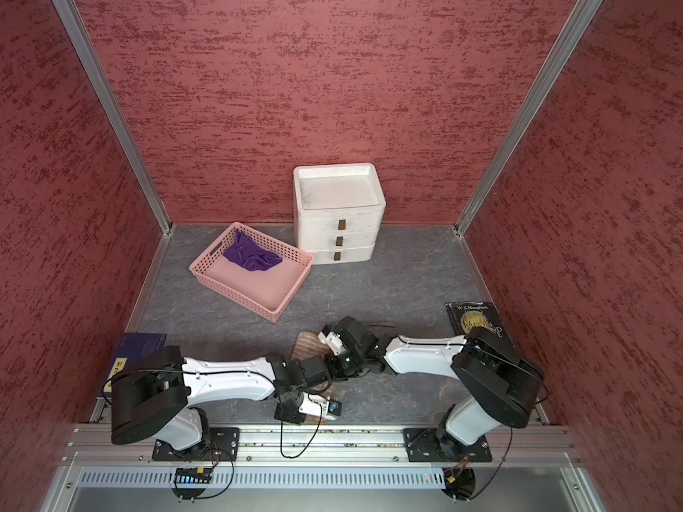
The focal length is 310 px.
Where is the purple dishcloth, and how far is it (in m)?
(246, 253), 1.100 m
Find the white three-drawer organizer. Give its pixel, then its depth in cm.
(337, 228), 97.7 cm
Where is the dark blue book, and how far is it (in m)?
(147, 345), 0.910 m
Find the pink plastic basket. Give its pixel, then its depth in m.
(268, 292), 1.039 m
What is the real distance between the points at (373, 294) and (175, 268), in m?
0.70
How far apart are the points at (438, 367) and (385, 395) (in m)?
0.34
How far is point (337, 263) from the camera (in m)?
1.10
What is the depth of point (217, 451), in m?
0.74
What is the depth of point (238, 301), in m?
0.99
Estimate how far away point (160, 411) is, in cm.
41.5
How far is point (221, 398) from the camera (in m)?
0.51
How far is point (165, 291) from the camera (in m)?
1.04
